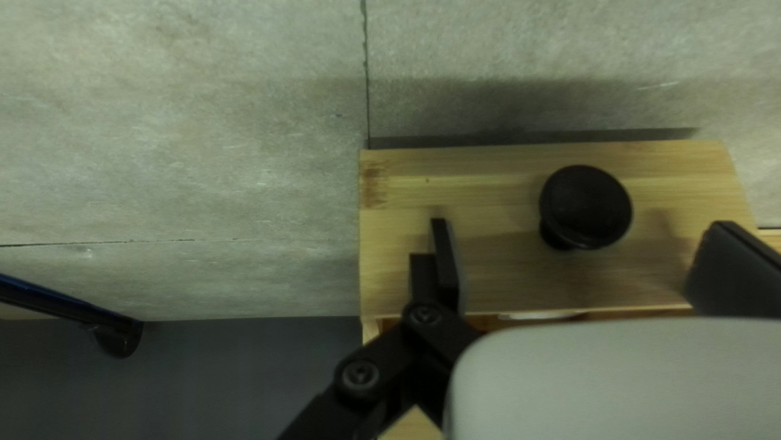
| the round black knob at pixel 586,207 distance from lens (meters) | 0.162 |
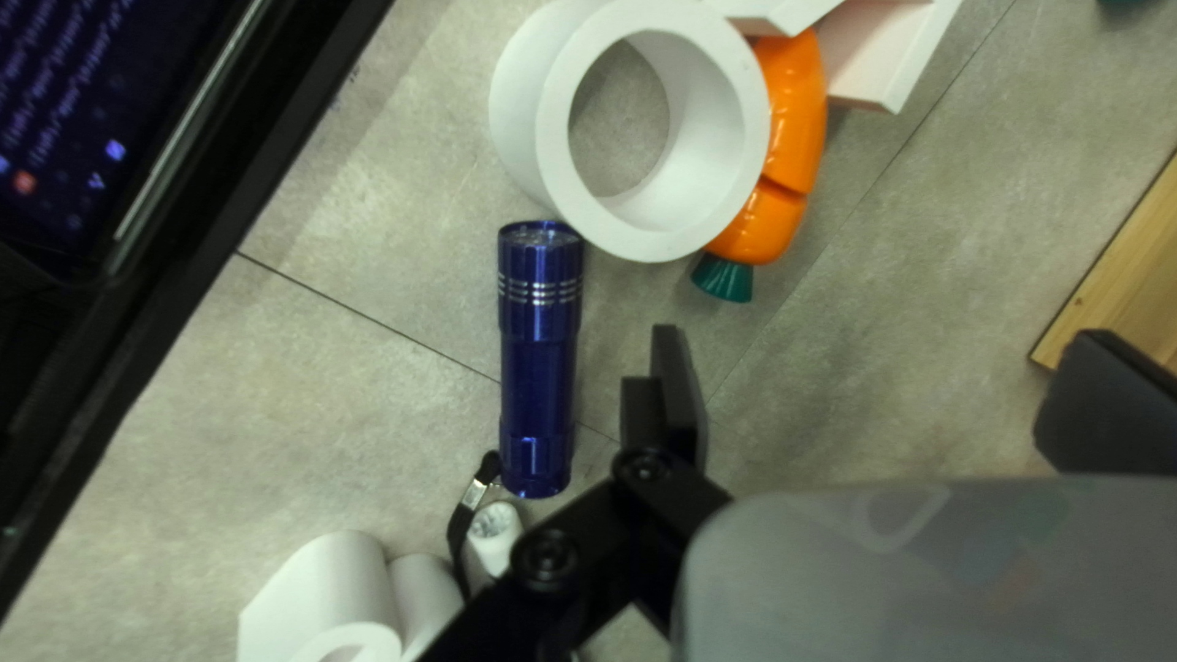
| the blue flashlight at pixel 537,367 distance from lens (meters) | 0.195 |
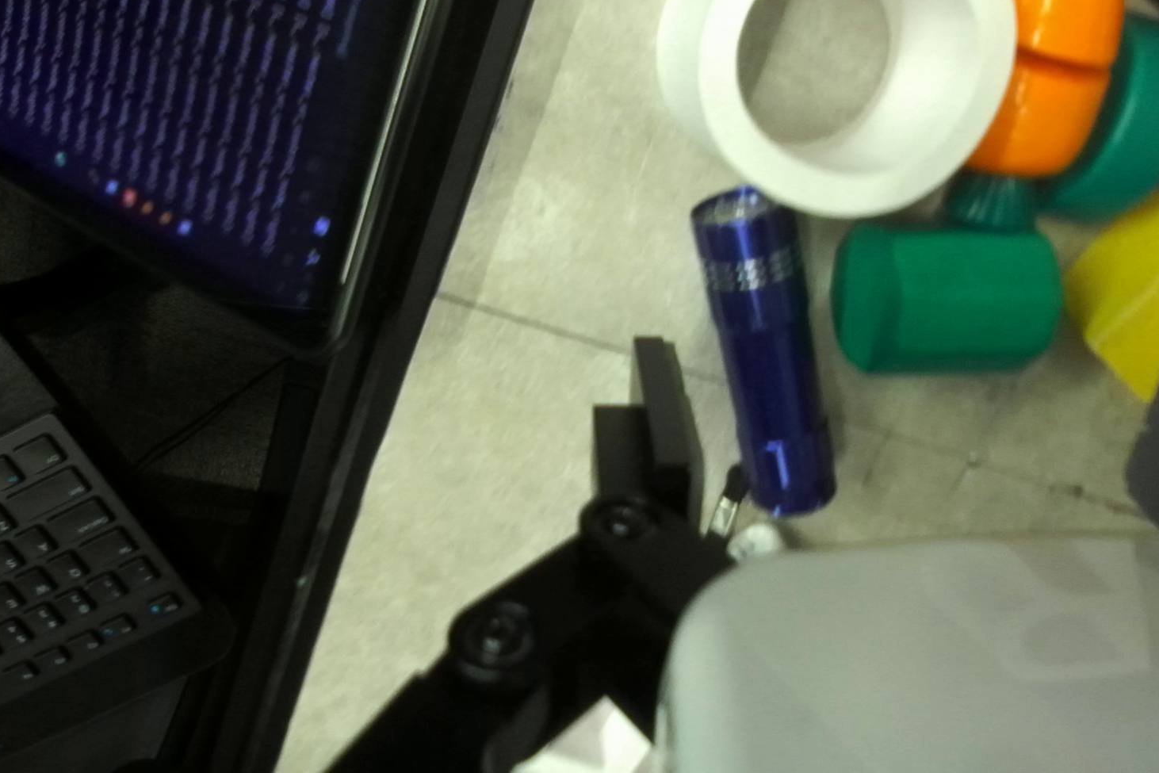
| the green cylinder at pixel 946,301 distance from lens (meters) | 0.196 |
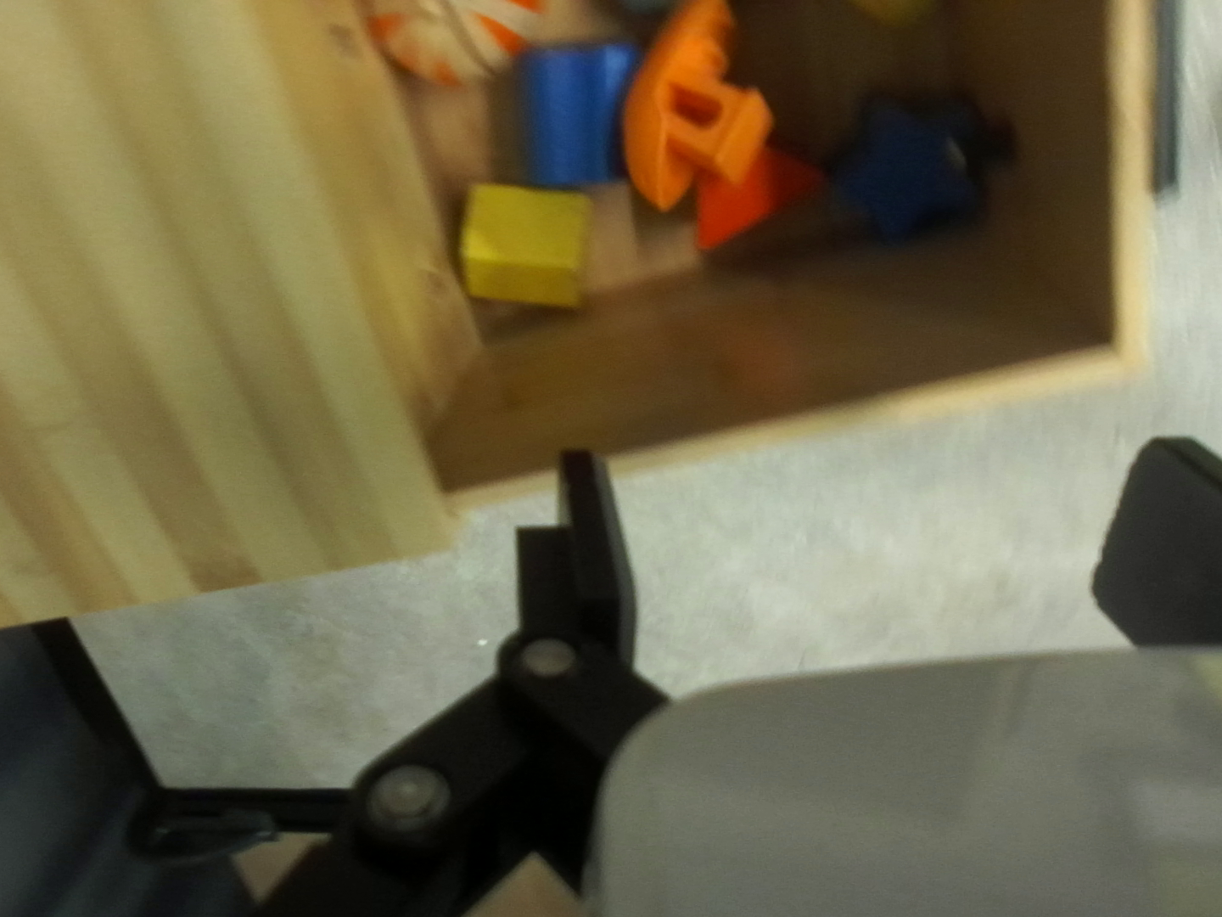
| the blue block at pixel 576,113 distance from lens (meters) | 0.280 |
